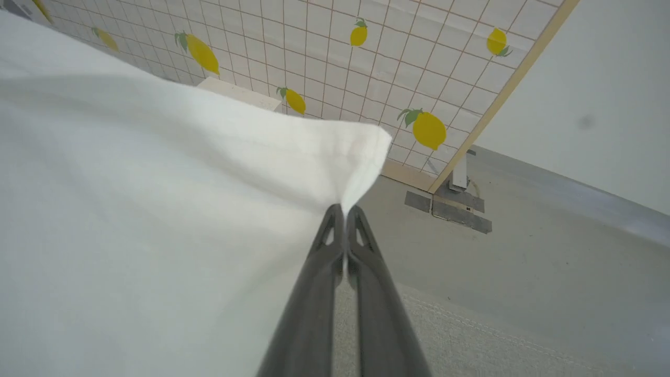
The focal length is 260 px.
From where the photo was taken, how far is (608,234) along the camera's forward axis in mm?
724

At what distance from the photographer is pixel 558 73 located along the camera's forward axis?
0.563 m

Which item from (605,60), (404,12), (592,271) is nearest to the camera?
(404,12)

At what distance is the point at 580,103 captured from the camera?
59.5 centimetres

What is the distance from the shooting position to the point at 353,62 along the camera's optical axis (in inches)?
20.75

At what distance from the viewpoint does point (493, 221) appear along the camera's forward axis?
2.322ft

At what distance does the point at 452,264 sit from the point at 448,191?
0.216 m

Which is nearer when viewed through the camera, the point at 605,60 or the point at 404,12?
the point at 404,12

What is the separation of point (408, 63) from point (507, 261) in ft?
1.782

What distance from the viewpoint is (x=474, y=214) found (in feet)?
2.337

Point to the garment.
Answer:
(131,209)

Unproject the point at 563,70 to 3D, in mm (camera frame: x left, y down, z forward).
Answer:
(-513, -264, 556)

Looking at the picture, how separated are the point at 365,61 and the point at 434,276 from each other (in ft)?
1.648

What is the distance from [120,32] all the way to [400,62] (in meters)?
0.764

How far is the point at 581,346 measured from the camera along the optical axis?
540 millimetres

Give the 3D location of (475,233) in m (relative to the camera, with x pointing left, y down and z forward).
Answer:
(-0.374, 0.121, 0.680)

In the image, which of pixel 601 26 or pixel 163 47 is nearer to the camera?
pixel 601 26

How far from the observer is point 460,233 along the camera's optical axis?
67.4 cm
